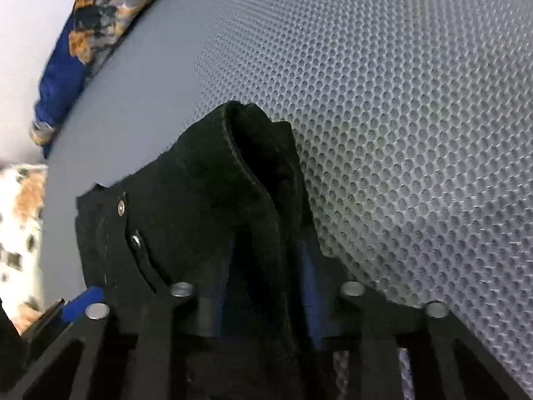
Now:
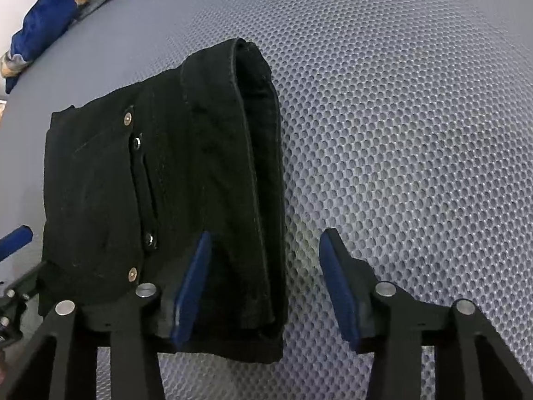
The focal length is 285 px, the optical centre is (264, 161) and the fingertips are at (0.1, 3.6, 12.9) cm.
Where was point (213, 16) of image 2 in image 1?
[221, 44]
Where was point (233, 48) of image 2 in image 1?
[225, 120]
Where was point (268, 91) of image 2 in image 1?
[288, 172]
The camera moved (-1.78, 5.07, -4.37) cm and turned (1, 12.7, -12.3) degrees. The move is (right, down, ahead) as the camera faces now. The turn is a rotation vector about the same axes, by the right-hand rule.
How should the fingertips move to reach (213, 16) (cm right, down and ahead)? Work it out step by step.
In image 1: (221, 44)
Lens distortion: too large to triangulate
Estimated depth: about 27.3 cm
Right of the camera: about -5.4 cm
Down from the camera: about -15.5 cm
From the fingertips = (right, down, depth) - fingertips = (-5.4, -15.5, 27.3) - (0.1, 3.6, 12.9) = (-5.5, -19.1, 14.4) cm
Between the fingers? no
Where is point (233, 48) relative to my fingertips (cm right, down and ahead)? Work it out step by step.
In image 1: (225, 120)
Lens distortion: too large to triangulate
Estimated depth: about 15.8 cm
Right of the camera: about -1.8 cm
Down from the camera: about -6.7 cm
From the fingertips = (right, down, depth) - fingertips = (-1.8, -6.7, 15.8) - (0.1, 3.6, 12.9) = (-1.9, -10.3, 2.9) cm
Between the fingers? no
